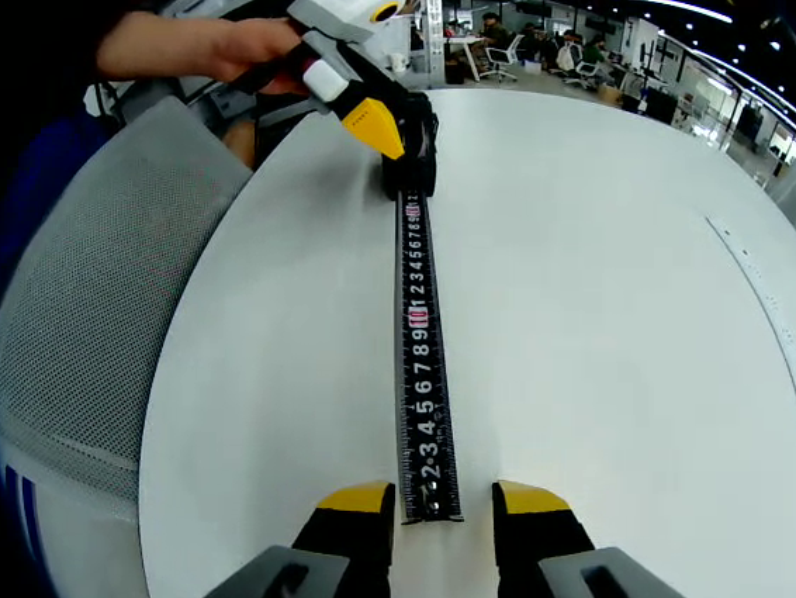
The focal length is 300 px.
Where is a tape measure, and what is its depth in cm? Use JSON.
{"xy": [431, 497], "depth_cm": 11.1}
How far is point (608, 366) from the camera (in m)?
0.150
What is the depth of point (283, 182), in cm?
27.5
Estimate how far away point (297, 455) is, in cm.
13.6
